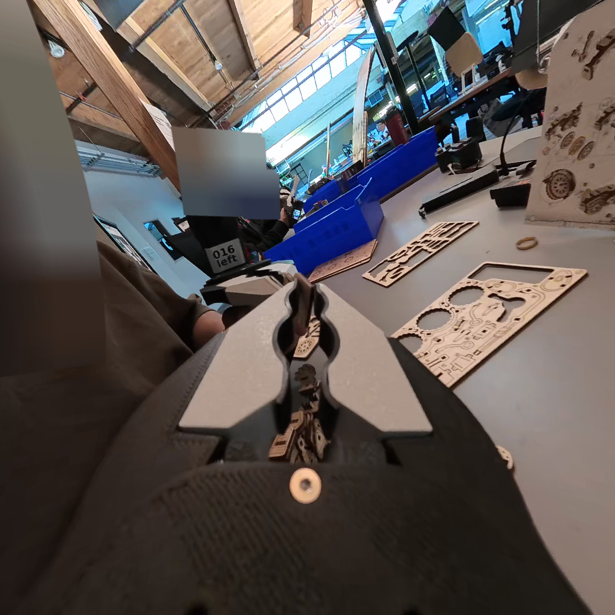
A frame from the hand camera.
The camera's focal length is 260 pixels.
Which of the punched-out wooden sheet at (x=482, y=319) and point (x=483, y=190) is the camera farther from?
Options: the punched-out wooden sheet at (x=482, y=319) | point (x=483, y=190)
point (x=483, y=190)
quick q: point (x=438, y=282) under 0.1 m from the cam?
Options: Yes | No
No
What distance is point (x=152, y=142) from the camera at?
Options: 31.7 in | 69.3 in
69.3 in
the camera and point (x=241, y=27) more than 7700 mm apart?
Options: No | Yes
No
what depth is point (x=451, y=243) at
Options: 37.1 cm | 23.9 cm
37.1 cm
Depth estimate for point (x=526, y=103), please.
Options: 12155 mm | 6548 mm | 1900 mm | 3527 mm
1900 mm
